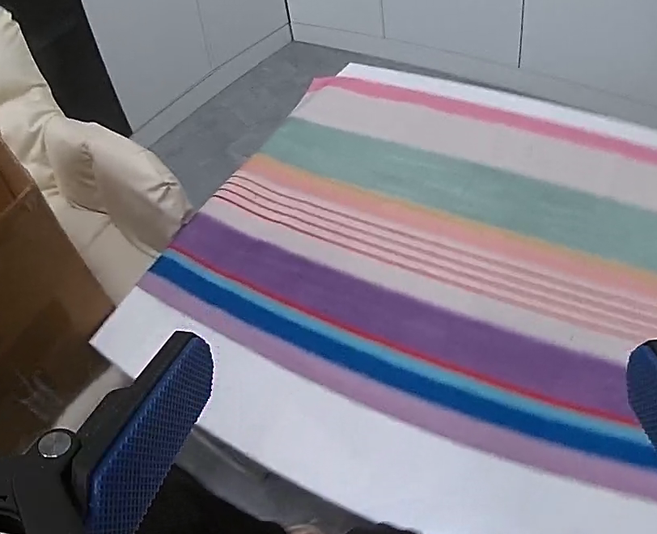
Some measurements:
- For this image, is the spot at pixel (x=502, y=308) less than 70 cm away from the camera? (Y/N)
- Y
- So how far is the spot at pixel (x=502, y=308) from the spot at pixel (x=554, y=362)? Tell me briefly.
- They're about 6.9 cm apart.
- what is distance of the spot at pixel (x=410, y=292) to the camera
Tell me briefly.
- It's 45.3 cm away.
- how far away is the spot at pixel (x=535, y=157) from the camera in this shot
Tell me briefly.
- That's 53.1 cm.
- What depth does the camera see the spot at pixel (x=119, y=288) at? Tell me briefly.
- Depth: 58.4 cm.
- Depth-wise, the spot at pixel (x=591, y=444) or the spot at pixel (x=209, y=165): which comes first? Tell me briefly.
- The nearer one is the spot at pixel (x=591, y=444).
